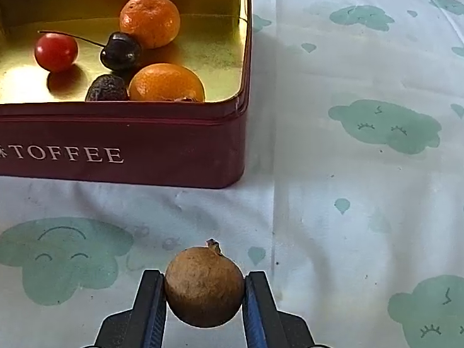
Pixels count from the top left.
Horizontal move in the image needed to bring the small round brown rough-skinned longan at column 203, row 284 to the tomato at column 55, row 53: left.
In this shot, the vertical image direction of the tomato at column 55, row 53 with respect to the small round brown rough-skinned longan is up.
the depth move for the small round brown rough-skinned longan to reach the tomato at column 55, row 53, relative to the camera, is farther
